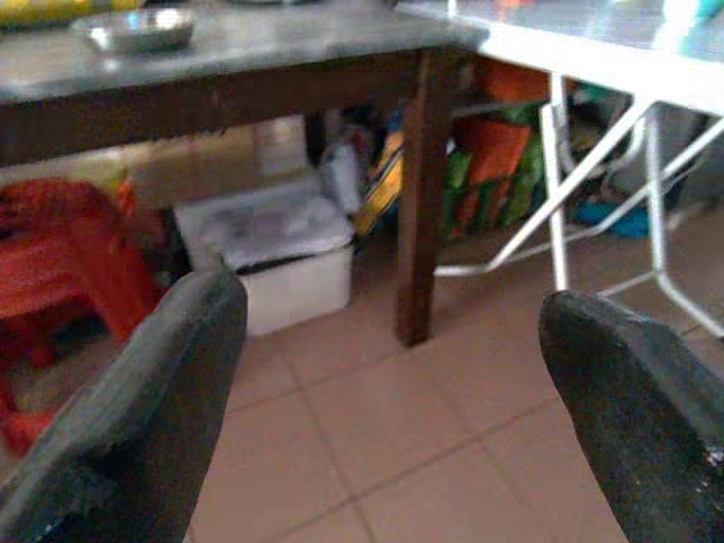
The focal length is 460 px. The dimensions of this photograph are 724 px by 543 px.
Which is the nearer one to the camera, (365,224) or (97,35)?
(97,35)

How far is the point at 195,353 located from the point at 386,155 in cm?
101.8

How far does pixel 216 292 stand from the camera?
8.6cm

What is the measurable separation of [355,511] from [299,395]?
281 mm

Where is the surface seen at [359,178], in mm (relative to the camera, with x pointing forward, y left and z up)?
(1154, 22, 239)

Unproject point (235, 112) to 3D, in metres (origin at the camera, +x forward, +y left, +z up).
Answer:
(0.612, 0.177, 0.215)

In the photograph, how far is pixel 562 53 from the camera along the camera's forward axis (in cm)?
63.5

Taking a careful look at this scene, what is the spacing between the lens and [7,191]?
821mm

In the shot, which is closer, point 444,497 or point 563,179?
point 444,497

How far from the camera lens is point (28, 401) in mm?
991

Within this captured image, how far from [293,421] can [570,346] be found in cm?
95.5

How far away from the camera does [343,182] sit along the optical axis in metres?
1.142

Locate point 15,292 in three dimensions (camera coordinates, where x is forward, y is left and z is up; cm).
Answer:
(74.0, 57.4, -3.0)

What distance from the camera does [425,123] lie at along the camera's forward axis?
75.0 cm

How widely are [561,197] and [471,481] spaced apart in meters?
0.573

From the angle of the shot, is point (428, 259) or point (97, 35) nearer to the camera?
point (97, 35)

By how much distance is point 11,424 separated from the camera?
2.827 feet

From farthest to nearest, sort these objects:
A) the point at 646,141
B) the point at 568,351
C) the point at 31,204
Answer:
the point at 646,141 → the point at 31,204 → the point at 568,351

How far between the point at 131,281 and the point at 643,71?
87.0 centimetres

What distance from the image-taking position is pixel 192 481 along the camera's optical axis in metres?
0.074

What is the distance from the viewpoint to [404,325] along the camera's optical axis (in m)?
1.066

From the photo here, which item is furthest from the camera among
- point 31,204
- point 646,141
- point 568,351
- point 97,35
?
point 646,141
